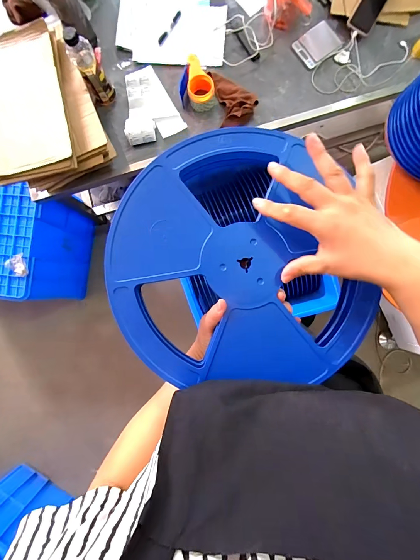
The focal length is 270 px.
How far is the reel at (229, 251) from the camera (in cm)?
32.6
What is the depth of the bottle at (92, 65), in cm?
80.2
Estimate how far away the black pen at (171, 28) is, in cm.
89.9
